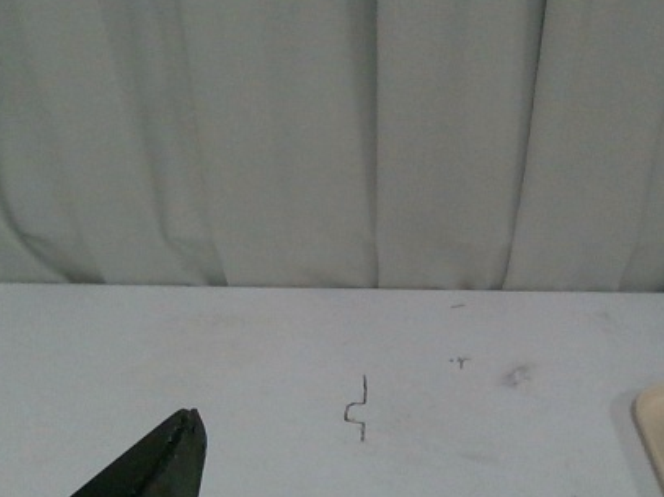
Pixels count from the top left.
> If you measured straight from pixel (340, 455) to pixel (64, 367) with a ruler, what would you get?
0.246 m
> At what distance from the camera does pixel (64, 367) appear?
0.538 m
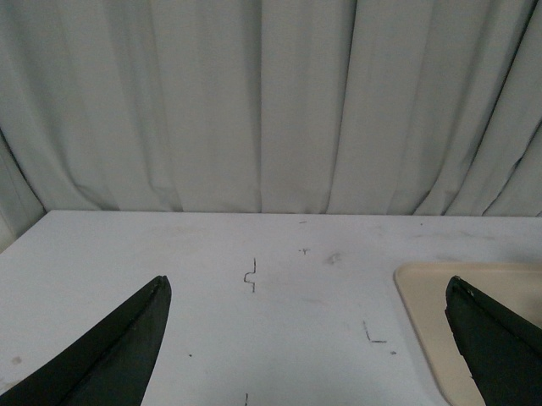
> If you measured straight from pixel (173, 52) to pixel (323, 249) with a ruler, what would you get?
0.352 m
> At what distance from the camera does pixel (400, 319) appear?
0.414 m
